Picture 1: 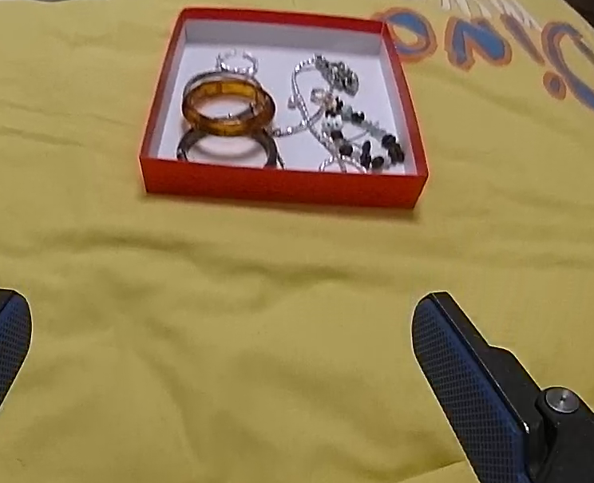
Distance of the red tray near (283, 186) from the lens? 33.5 cm from the camera.
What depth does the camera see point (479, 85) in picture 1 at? Point (479, 85) in picture 1 sits about 46.9 cm away.
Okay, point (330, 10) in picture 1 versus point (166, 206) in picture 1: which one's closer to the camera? Point (166, 206) in picture 1 sits closer.
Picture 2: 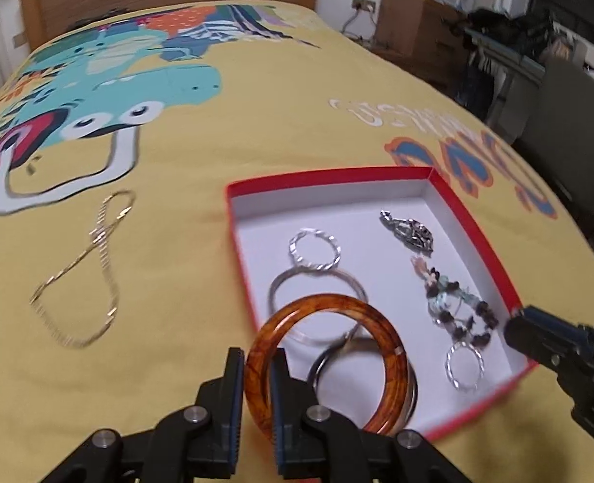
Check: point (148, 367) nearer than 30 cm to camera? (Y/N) Y
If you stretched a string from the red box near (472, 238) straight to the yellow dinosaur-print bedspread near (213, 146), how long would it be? Just about 27.3 cm.
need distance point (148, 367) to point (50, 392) Roughly 8.2 cm.
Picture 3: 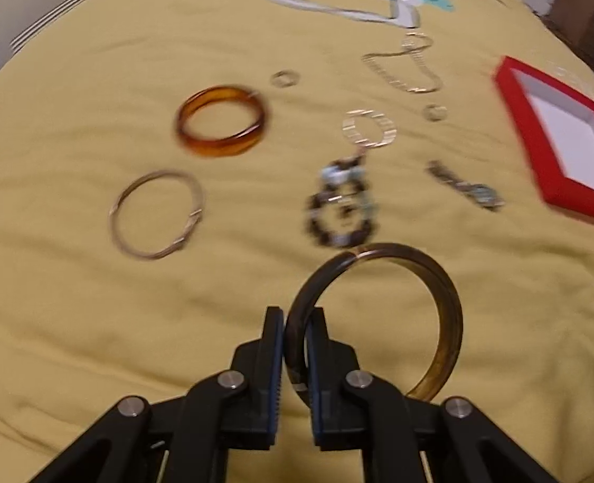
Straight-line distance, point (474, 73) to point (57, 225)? Around 46.9 cm, point to point.
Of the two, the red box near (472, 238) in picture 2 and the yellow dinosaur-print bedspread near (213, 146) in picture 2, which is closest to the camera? It's the red box.
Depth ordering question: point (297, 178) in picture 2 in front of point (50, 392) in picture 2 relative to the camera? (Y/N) N
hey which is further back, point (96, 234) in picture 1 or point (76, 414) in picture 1 That would be point (96, 234) in picture 1.
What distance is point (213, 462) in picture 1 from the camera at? About 23.9 cm.
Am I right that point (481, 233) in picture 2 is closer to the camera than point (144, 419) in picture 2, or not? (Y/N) N
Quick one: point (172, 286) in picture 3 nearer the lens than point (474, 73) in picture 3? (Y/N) Y
